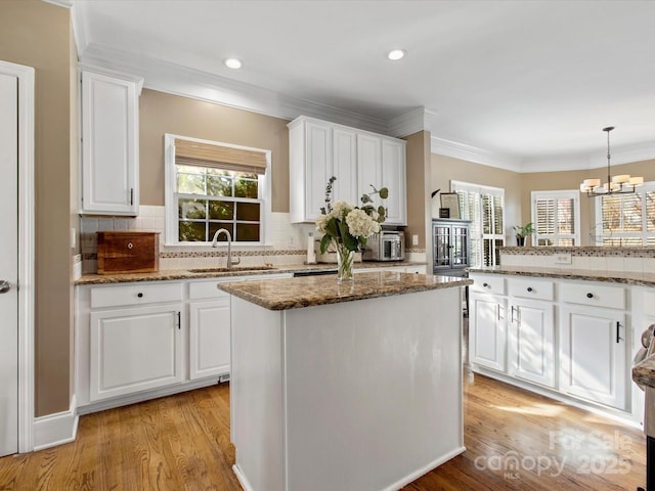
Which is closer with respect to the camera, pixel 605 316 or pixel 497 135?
pixel 605 316

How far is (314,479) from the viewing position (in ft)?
4.63

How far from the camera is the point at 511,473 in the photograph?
180 centimetres

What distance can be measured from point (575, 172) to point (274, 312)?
7.60 m

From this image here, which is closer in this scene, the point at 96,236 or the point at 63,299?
the point at 63,299

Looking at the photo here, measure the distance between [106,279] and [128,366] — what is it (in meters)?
0.63

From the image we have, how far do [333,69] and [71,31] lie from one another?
1989 mm

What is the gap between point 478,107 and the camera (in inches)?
171

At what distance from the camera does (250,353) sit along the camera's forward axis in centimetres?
159

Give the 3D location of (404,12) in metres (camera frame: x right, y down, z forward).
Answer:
(0.54, -1.63, 2.50)

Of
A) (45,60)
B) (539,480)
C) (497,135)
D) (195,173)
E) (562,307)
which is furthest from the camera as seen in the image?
(497,135)

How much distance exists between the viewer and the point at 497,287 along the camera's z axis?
2.94 meters

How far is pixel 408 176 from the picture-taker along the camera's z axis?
4.57 meters

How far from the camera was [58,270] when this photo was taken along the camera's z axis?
6.95 feet

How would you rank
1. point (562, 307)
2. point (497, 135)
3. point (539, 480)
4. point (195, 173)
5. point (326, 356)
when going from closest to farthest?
1. point (326, 356)
2. point (539, 480)
3. point (562, 307)
4. point (195, 173)
5. point (497, 135)

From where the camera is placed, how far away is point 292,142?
154 inches

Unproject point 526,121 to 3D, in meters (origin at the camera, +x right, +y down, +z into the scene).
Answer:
(2.71, -1.69, 4.86)

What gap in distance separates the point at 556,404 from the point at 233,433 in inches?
87.9

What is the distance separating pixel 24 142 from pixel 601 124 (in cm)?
636

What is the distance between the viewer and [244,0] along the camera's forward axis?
2.35 metres

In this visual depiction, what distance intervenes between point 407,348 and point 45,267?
6.86 feet

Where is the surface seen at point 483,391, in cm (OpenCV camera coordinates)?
(122, 114, 278)
